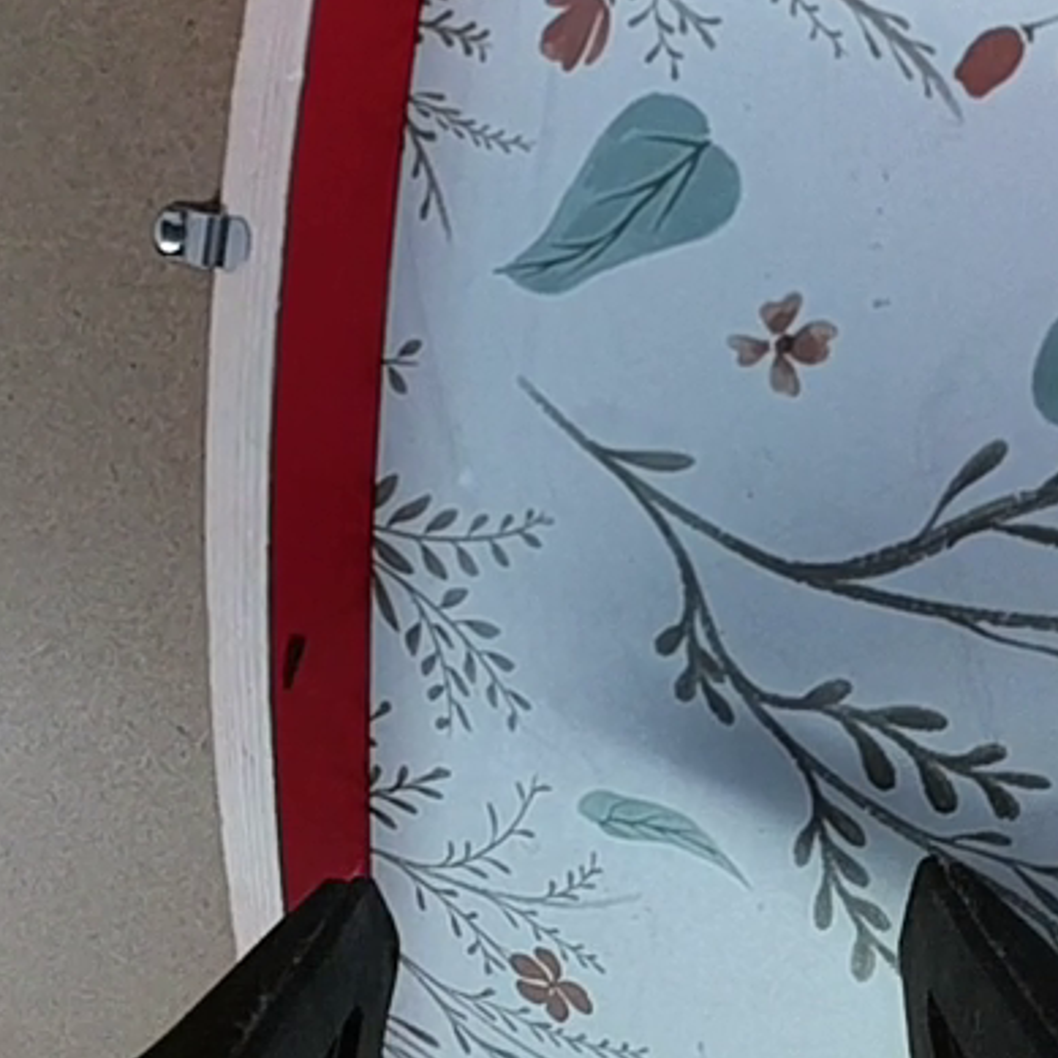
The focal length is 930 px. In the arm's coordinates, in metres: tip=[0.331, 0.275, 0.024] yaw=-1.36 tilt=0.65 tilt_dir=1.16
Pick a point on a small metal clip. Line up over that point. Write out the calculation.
Small metal clip: pixel (194, 235)
Where the gripper would land: (719, 855)
Gap right in the image: about -0.072 m
Gap up in the image: about 0.082 m
Image right, in the arm's axes = (cos(yaw), sin(yaw)) = (cos(-1.36), sin(-1.36)) = (0.209, -0.978)
Image up, in the arm's axes = (-sin(yaw), cos(yaw)) = (0.978, 0.209)
Move = gap right * image right + gap up * image up = -0.072 * (0.209, -0.978) + 0.082 * (0.978, 0.209) = (0.065, 0.088) m
Goal = tip + move = (0.331, 0.275) + (0.065, 0.088) = (0.396, 0.363) m
Distance to move = sqrt(0.065^2 + 0.088^2) = 0.109 m
Lined up to begin with (within 0.02 m)? 0.109 >= 0.02, so no
